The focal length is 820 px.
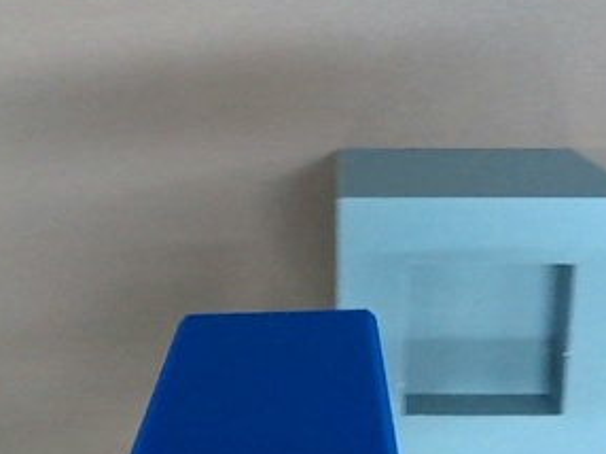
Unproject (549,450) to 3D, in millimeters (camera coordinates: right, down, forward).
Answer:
(78, 70, 256)

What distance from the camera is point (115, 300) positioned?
1.089ft

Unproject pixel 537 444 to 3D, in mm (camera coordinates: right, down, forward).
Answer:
(74, 68, 256)

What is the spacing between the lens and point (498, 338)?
0.852ft

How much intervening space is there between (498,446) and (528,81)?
5.26 inches

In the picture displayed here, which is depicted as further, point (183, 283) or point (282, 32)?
point (183, 283)

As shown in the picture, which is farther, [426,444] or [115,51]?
[115,51]

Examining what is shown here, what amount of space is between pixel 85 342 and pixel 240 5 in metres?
0.149

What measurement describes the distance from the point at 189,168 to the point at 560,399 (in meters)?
0.158

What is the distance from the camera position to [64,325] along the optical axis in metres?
0.336

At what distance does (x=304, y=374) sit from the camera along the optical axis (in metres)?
0.167

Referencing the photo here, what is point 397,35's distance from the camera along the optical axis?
0.299m

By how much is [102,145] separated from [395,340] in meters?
0.140

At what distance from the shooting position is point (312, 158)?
31.3cm

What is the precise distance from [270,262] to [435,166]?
0.081 meters

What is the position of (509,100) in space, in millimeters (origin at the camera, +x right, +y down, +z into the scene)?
(78, -48, 305)

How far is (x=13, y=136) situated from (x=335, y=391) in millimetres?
205

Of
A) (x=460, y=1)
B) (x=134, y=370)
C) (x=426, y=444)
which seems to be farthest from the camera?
(x=134, y=370)

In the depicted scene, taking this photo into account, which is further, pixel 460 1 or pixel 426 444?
pixel 460 1

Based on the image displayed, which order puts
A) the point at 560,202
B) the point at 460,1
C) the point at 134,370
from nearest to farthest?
1. the point at 560,202
2. the point at 460,1
3. the point at 134,370

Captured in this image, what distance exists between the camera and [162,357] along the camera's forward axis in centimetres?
33.8

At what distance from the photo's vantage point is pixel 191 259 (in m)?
0.326

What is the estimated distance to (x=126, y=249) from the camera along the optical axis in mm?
326
